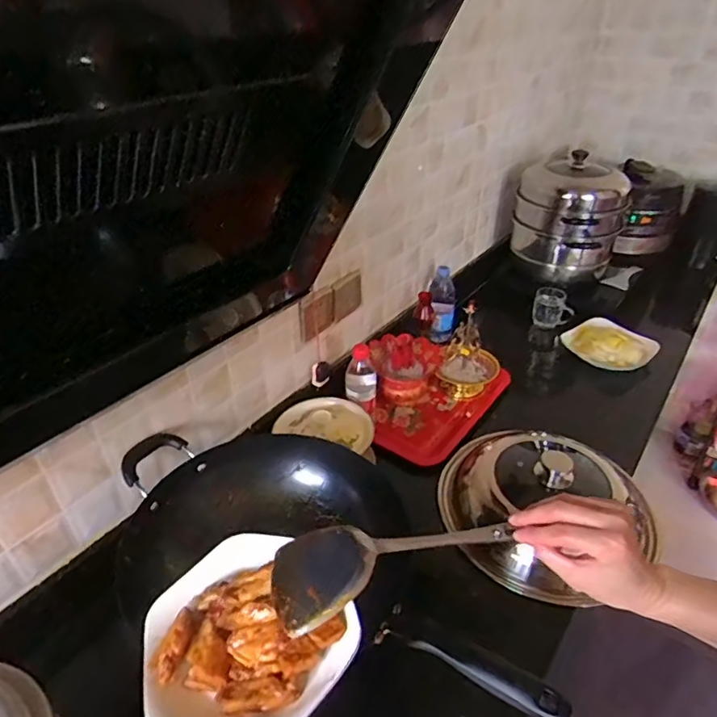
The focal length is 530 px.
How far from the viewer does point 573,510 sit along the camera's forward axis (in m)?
0.485

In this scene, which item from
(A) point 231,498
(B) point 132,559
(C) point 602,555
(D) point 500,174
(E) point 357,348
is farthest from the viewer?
(D) point 500,174

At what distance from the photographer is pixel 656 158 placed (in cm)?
177.0

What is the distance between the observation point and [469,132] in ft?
4.215

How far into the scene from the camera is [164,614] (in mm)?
507

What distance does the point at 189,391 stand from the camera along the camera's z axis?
842 mm

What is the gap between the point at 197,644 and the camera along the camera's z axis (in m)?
0.480

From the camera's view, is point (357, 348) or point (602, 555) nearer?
point (602, 555)

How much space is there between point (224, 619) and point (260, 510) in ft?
1.086

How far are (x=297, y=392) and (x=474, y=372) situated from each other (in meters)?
0.412

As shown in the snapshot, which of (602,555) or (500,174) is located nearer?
(602,555)

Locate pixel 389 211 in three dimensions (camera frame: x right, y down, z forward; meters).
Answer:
(0.066, -0.314, 1.123)

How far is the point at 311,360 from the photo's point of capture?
3.470 ft

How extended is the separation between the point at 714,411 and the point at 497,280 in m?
1.163

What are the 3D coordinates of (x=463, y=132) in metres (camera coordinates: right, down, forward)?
(0.253, -0.546, 1.274)

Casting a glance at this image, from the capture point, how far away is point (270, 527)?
81.9 centimetres

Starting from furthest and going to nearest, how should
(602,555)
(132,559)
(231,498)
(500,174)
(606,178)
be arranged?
(500,174) → (606,178) → (231,498) → (132,559) → (602,555)

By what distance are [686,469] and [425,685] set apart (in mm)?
1967

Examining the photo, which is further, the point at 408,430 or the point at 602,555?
the point at 408,430

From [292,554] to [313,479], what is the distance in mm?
259

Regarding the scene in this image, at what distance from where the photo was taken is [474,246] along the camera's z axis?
161.0cm

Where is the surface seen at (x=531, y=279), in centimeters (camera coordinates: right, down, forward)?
(53.1, -24.1, 161.4)

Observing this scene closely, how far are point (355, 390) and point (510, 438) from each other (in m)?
0.328
